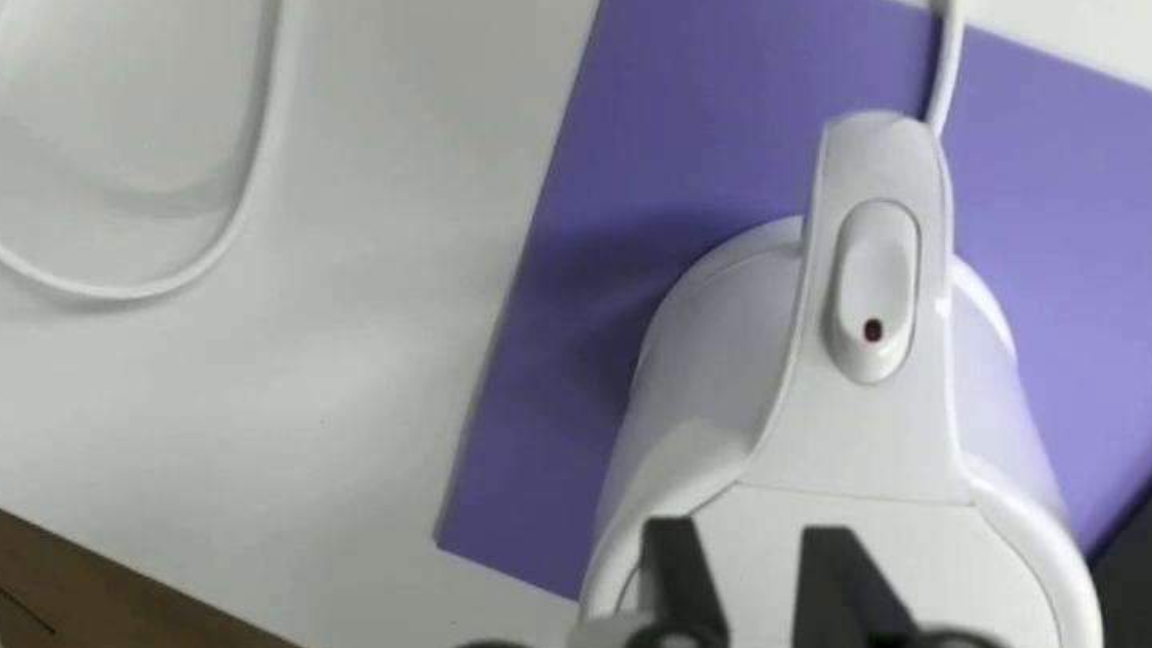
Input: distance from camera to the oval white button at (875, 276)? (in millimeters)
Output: 252 millimeters.
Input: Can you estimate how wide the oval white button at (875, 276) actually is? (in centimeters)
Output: 1.8 centimeters.
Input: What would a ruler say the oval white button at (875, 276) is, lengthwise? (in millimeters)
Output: 41 millimeters.
